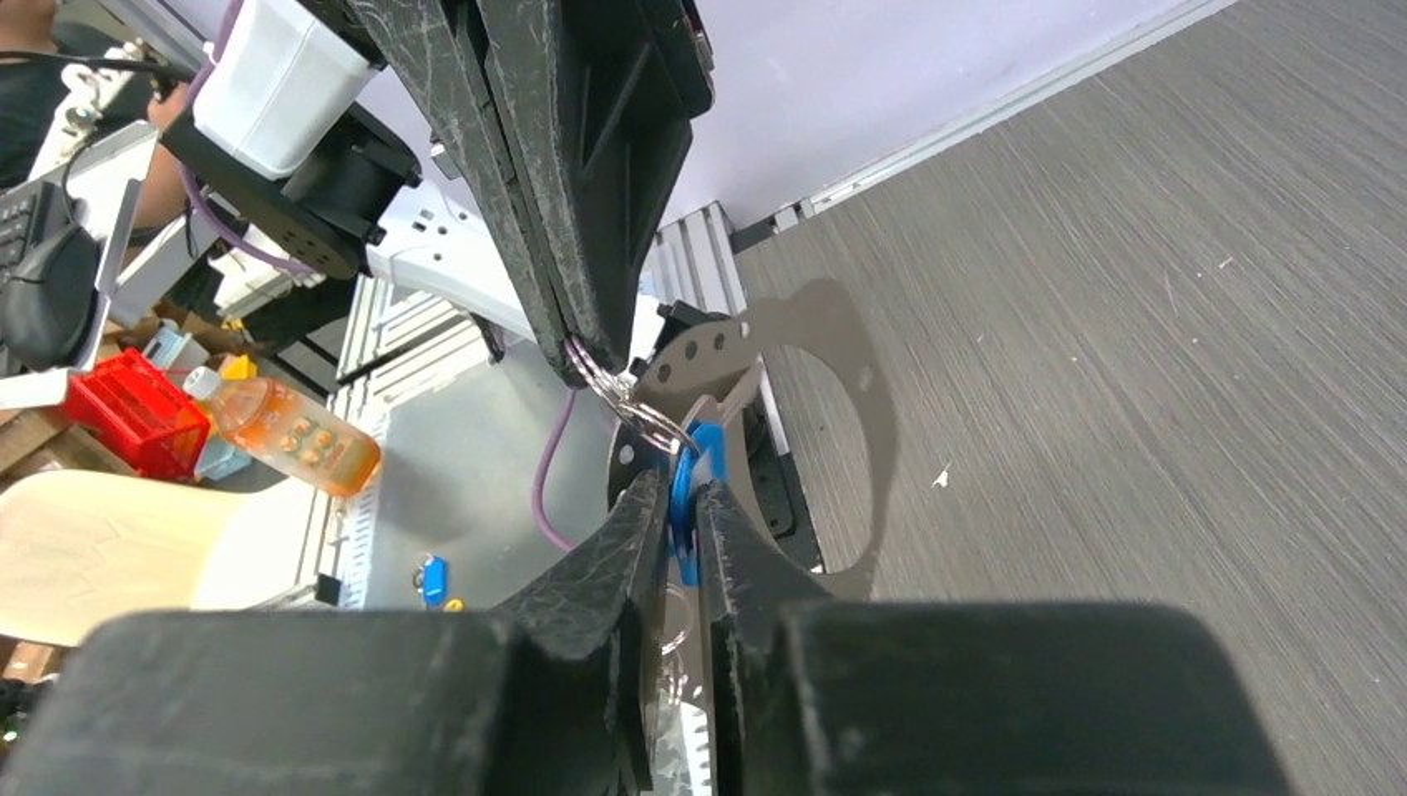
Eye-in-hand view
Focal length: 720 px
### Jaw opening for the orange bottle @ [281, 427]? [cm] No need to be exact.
My estimate is 8 cm.

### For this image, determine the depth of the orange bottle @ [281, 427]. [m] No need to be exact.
That's 0.72 m.

